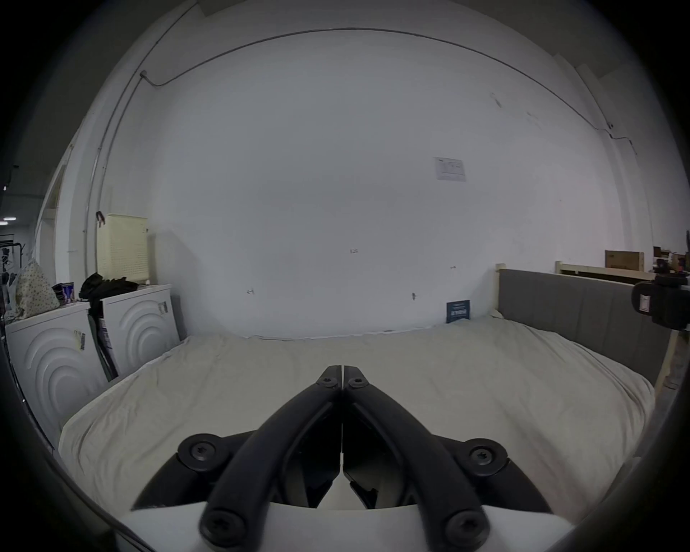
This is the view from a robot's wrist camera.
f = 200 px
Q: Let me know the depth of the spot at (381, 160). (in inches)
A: 43.2
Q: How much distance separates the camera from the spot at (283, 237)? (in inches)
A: 44.7
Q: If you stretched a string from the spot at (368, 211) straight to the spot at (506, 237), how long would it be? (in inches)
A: 39.6
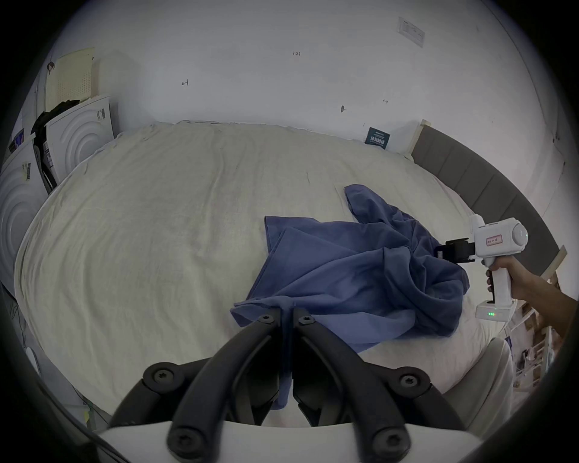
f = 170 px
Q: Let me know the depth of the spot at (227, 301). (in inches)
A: 7.3
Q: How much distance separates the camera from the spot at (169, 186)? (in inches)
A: 12.0
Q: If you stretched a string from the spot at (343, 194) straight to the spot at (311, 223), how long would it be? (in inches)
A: 6.1
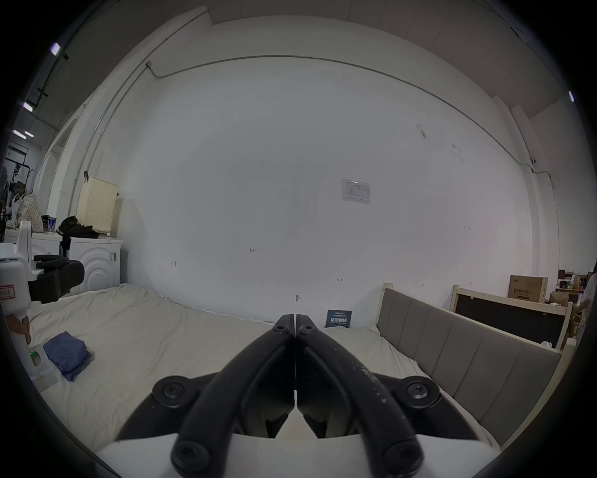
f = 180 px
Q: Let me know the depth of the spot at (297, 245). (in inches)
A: 46.5
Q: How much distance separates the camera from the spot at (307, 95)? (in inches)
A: 49.6
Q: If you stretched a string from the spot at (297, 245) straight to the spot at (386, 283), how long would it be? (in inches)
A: 27.0
